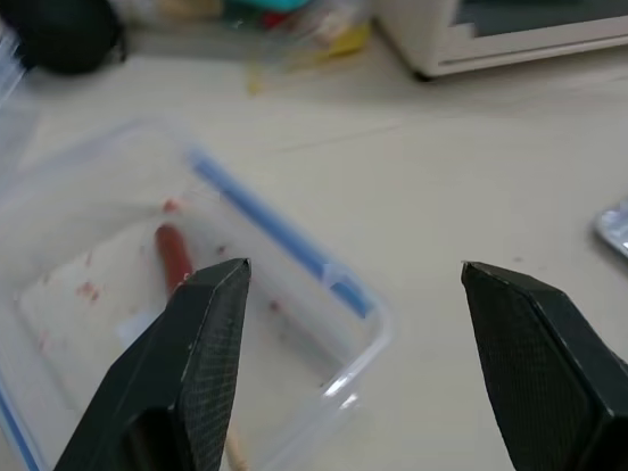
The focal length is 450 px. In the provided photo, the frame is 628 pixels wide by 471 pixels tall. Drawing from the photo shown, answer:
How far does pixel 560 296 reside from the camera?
73 millimetres

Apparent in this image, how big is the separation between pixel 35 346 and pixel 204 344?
226mm

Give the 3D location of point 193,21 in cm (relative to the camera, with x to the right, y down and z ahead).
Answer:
(-11.9, -21.3, 45.0)

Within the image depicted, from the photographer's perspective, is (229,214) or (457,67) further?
(457,67)

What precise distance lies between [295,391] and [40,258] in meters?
0.19

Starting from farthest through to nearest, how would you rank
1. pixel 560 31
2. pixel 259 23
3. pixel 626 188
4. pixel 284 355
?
pixel 259 23, pixel 560 31, pixel 626 188, pixel 284 355

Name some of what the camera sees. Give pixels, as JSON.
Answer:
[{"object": "wooden skewer", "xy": [236, 456]}, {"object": "open clear box", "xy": [340, 315]}]

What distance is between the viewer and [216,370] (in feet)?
0.25

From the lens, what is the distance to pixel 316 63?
1.394 feet

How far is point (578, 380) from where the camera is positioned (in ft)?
0.19

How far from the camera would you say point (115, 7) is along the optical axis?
1.355 ft

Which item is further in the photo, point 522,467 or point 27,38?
point 27,38

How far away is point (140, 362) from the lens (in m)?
0.06

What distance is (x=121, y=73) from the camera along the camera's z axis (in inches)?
16.95

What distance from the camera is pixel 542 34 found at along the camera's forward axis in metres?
0.36

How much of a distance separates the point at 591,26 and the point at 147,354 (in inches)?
17.27

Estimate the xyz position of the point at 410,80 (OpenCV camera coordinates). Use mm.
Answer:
(86, -138, 398)

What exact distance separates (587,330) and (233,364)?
0.206 ft
